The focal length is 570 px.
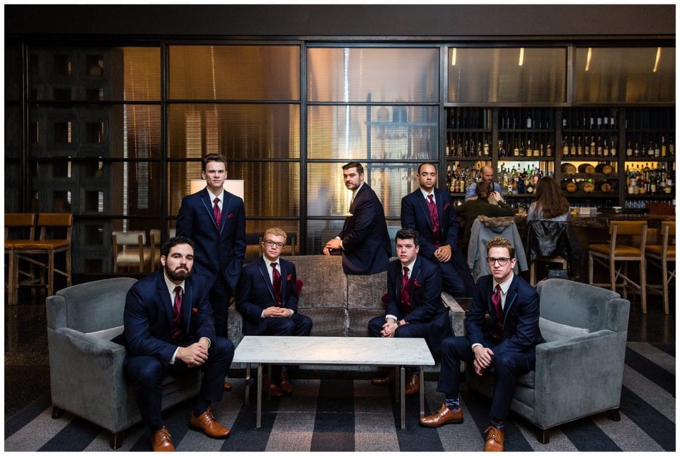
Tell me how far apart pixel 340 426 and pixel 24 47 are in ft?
19.6

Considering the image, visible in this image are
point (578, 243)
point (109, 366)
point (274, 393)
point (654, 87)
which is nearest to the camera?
point (109, 366)

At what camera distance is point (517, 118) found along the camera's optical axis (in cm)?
800

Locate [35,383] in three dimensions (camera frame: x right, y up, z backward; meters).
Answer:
(-1.96, -1.00, -3.66)

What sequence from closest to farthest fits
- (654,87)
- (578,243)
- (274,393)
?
(274,393), (578,243), (654,87)

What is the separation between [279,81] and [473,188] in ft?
8.70

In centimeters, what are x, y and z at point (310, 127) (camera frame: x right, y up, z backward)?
(-34, 115, -653)

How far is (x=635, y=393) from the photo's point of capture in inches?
138

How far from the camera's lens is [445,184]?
259 inches

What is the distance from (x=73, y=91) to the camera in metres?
6.60

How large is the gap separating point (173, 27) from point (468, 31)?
3.32m

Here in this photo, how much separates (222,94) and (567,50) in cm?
397

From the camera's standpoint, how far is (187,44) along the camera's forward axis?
6484mm

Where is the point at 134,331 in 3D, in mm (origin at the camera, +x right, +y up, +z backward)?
(-1031, -520, -2852)

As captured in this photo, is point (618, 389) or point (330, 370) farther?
point (330, 370)

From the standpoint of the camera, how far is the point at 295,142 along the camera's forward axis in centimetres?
654

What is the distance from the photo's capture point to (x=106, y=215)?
6.66 metres

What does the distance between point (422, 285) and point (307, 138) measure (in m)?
3.28

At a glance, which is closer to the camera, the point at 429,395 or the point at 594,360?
the point at 594,360

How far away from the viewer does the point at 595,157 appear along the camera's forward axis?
25.8 ft

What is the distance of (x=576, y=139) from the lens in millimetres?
8133

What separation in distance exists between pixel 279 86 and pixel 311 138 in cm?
70

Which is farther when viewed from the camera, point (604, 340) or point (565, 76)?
point (565, 76)
